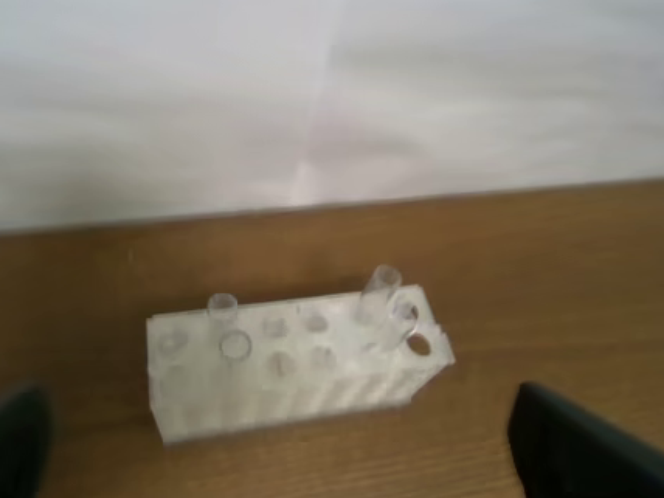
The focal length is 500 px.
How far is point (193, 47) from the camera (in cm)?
32.2
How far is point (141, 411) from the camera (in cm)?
35.5
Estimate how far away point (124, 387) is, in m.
0.364
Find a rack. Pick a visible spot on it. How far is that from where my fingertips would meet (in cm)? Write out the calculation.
Where the fingertips would meet: pixel (277, 412), depth ~ 9.6 cm
Rack: pixel (295, 368), depth ~ 29.8 cm
Forward = object depth - fingertip depth = 29.8 - 9.6 = 20.2 cm
Right of the fingertips ~ 1.1 cm
Down from the fingertips ~ 4.8 cm
Total distance = sqrt(forward**2 + right**2 + down**2) = sqrt(20.2**2 + 1.1**2 + 4.8**2) = 20.8 cm
